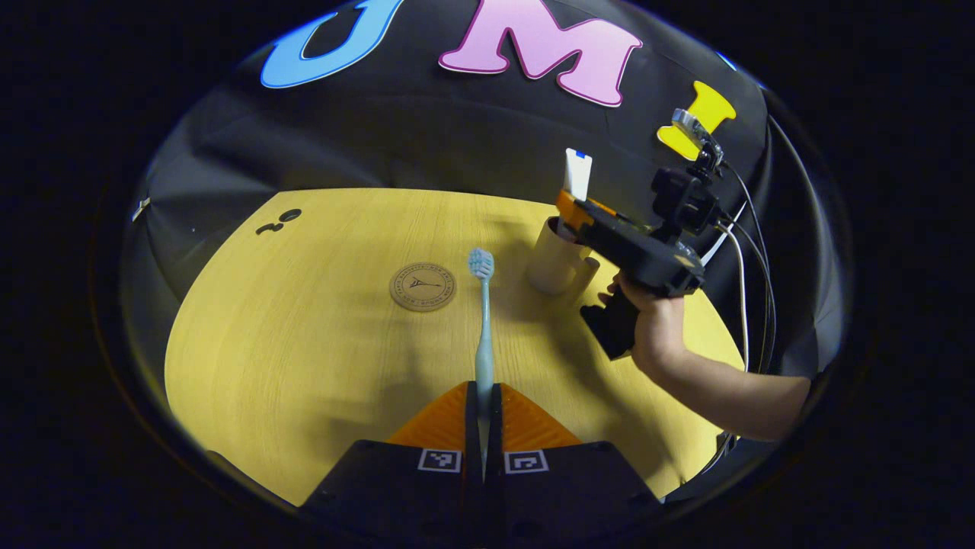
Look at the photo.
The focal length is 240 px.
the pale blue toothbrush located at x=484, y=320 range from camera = 15.6 cm
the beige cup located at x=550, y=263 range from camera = 31.8 cm
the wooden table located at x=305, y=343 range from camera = 20.7 cm
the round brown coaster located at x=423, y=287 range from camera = 31.0 cm
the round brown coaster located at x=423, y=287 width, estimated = 8.6 cm
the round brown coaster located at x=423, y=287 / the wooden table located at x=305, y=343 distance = 17.3 cm
